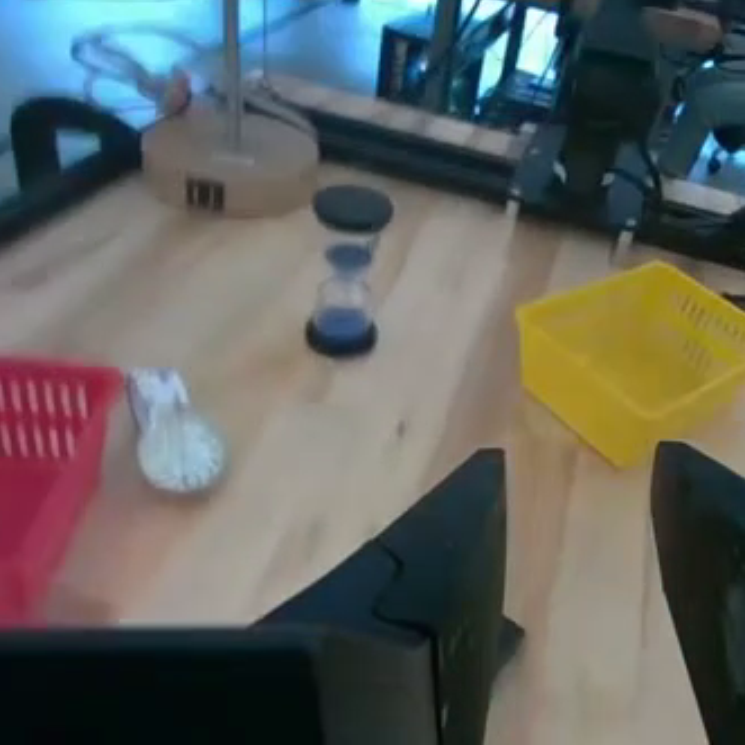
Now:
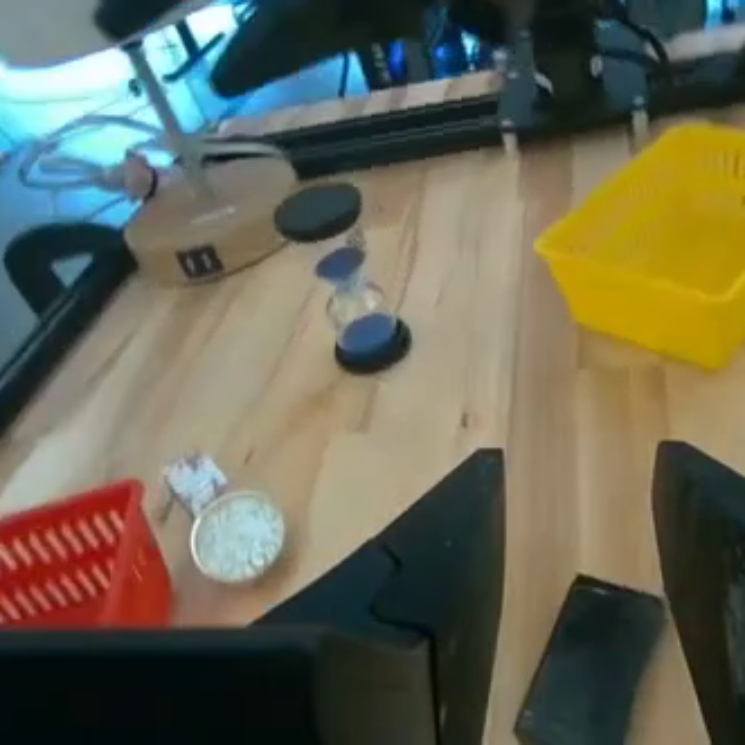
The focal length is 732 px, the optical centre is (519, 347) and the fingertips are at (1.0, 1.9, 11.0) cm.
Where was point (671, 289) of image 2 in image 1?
[612, 391]
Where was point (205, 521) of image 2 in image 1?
[158, 429]
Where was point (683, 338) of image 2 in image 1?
[604, 433]
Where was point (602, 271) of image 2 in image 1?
[562, 354]
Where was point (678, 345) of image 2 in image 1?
[598, 437]
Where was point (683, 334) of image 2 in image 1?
[605, 430]
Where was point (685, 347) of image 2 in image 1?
[602, 441]
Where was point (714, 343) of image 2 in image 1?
[627, 447]
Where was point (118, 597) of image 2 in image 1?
[74, 465]
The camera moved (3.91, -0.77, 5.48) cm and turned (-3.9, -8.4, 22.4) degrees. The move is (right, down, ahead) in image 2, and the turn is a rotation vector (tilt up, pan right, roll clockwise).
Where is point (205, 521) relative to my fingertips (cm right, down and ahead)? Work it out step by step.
Same point in image 1: (158, 429)
Lens distortion: small
Corrected for the turn = (158, 429) rotated by (3.9, 8.4, -22.4) degrees = (328, 480)
Shift in x = 328 - 205 = 123 px
Pixels from centre = 328 - 519 = -191 px
Depth = (focal length · move right - pixels from centre · move ahead) / shift = (732 · 3.91 - (-191) · 5.48) / 123 = (2862.12 - (-1046.68)) / 123 = 3908.8 / 123 = 31.8 cm
Right of the camera ≈ -13.8 cm
Down from the camera ≈ 7.6 cm
Offset = (right, down, depth) - fingertips = (-13.8, 7.6, 31.8) - (1.0, 1.9, 11.0) = (-14.8, 5.7, 20.8) cm
Would the fingertips close on that exact spot? no
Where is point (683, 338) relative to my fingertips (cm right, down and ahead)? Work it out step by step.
Same point in image 1: (604, 433)
Lens distortion: small
Corrected for the turn = (604, 433) rotated by (3.9, 8.4, -22.4) degrees = (730, 325)
Shift in x = 730 - 683 = 47 px
Pixels from centre = 730 - 519 = 211 px
Depth = (focal length · move right - pixels from centre · move ahead) / shift = (732 · 3.91 - 211 · 5.48) / 47 = (2862.12 - 1156.28) / 47 = 1705.84 / 47 = 36.3 cm
Right of the camera = (x - centre x) · depth / focal length = (683 - 519) · 36.3 / 732 = 8.1 cm
Down from the camera = (y - centre y) · depth / focal length = (338 - 347) · 36.3 / 732 = -0.4 cm
Offset = (right, down, depth) - fingertips = (8.1, -0.4, 36.3) - (1.0, 1.9, 11.0) = (7.1, -2.3, 25.3) cm
Would the fingertips close on that exact spot? no
